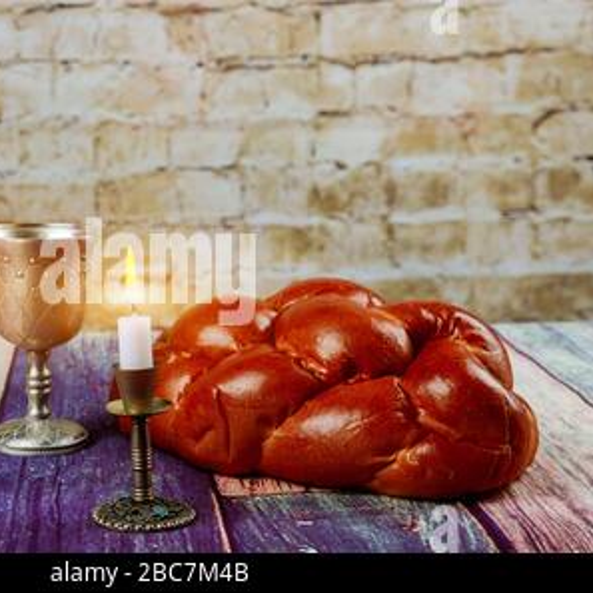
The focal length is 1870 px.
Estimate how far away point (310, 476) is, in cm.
113.5
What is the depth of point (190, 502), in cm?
112.5
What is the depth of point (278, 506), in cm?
111.4
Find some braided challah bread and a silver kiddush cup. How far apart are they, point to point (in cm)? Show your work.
Braided challah bread: at (344, 396), depth ≈ 113.2 cm
Silver kiddush cup: at (36, 322), depth ≈ 122.6 cm
Difference across the image ≈ 19.6 cm
Depth difference = 122.6 - 113.2 = 9.4 cm
Total distance = √(difference across the image² + depth difference²) = √(19.6² + 9.4²) = 21.7 cm
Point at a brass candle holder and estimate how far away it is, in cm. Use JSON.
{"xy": [142, 464], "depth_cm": 110.1}
